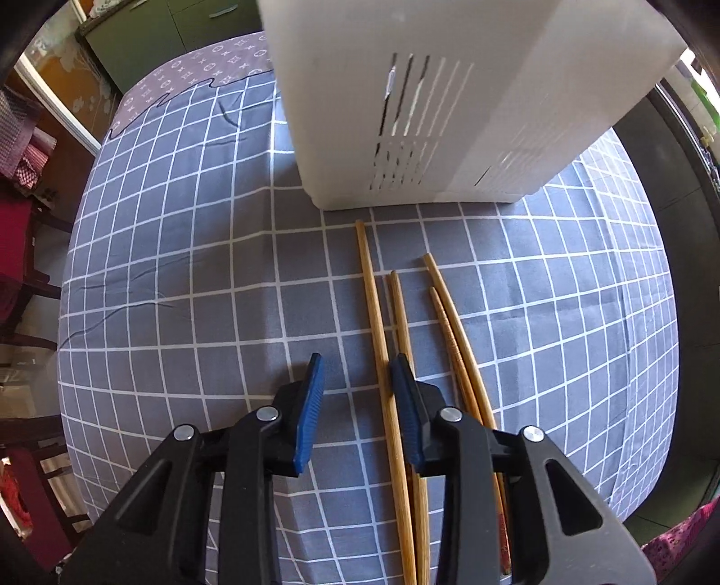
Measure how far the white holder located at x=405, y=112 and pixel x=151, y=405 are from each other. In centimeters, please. 18.8
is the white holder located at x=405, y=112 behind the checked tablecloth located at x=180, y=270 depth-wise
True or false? false
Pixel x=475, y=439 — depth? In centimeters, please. 6.4
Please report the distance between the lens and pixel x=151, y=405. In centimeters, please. 11.9
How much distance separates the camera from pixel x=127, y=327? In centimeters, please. 12.6
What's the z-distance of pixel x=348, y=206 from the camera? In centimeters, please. 13.9
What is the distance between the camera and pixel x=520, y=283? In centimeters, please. 14.1
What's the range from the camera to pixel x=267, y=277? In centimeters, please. 13.5
